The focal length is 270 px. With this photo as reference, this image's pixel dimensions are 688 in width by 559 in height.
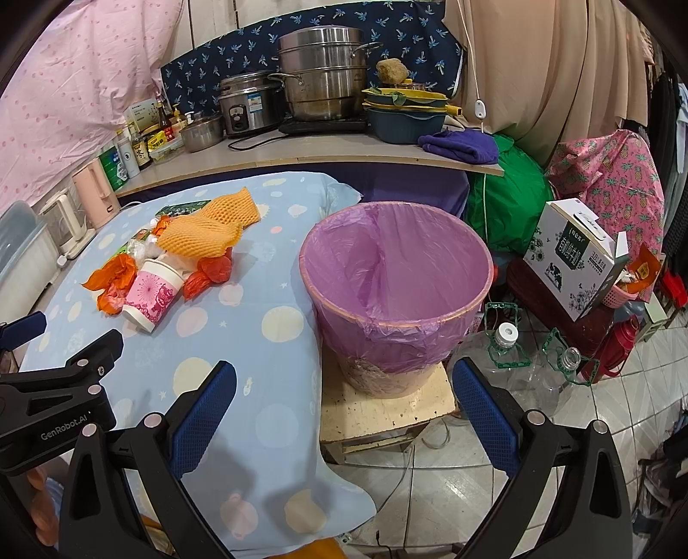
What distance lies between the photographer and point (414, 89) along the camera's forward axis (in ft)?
2.23

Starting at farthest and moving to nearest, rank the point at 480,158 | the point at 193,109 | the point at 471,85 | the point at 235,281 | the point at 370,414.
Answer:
the point at 193,109 → the point at 471,85 → the point at 480,158 → the point at 370,414 → the point at 235,281

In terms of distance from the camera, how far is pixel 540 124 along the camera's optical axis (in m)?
0.67

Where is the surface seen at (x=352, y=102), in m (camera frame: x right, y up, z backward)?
(0.020, 0.578, -0.682)

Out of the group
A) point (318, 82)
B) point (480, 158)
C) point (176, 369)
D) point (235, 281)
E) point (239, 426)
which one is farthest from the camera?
point (318, 82)

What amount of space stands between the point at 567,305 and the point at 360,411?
62.4cm

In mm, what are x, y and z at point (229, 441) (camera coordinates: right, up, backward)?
(-105, -138, -196)

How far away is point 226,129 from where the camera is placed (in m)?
0.82

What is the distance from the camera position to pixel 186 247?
29.7cm

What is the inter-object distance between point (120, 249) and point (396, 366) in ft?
1.75

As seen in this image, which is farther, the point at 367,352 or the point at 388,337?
the point at 367,352

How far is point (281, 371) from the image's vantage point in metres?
0.25

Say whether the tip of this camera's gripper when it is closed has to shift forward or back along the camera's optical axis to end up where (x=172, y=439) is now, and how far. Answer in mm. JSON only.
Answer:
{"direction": "back", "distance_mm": 71}

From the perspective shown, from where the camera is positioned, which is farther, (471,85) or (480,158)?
(471,85)

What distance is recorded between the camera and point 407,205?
0.40m

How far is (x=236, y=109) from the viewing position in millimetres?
743

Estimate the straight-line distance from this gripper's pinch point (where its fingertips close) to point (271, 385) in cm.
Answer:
14.5

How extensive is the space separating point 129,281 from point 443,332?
0.43 m

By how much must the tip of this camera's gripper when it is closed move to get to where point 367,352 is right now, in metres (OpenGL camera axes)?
(0.023, -0.033, -0.159)

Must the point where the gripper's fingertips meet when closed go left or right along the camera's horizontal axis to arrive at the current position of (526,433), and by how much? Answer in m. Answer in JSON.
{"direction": "right", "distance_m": 0.055}

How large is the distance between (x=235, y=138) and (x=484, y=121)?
0.95 meters

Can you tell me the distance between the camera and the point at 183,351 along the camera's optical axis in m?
0.26

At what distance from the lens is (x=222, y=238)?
30.1 cm

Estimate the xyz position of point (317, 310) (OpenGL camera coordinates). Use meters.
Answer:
(-0.033, -0.024, -0.306)

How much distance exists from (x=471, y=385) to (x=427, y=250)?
0.35m

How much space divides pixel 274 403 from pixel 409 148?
63.2cm

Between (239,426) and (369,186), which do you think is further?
(369,186)
